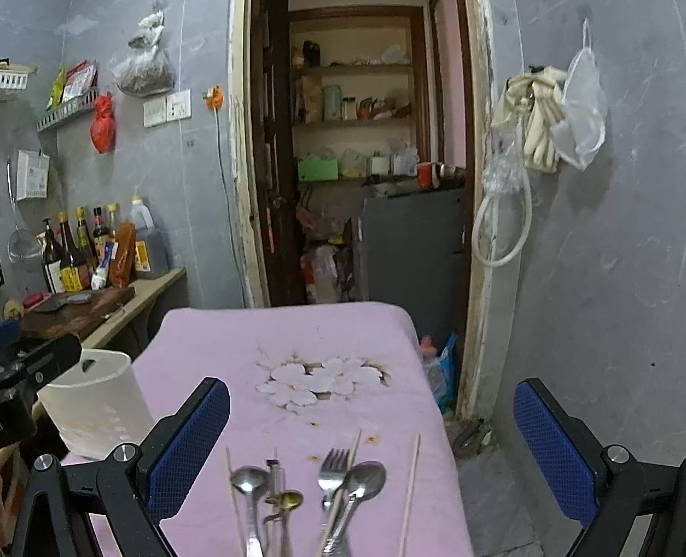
the counter at <213, 348> depth from viewpoint	54.6 cm
distance camera to the spot at pixel <137, 55>	68.7 cm
the utensils at <290, 500>/the spot at pixel <268, 302> farther from lens	the spot at pixel <268, 302>
camera range to the lone chopstick at <407, 512>	24.8 cm
closer one (the spot at pixel <652, 359>, the spot at pixel <310, 189>)	the spot at pixel <652, 359>
z offset the spot at pixel <389, 194> from the spot at pixel <203, 170>	37.9 cm
